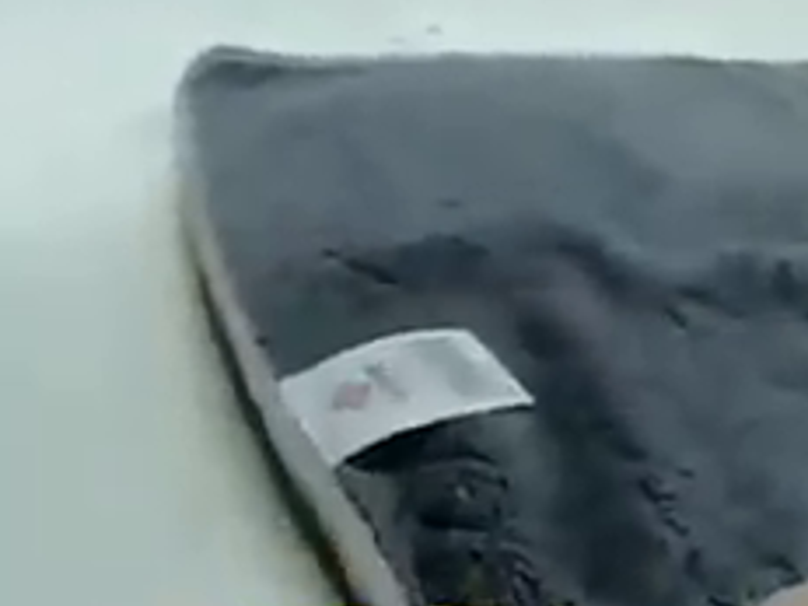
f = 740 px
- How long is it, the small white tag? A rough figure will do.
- 5 centimetres
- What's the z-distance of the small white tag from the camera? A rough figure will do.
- 17 centimetres
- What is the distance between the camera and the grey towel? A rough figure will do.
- 21 centimetres
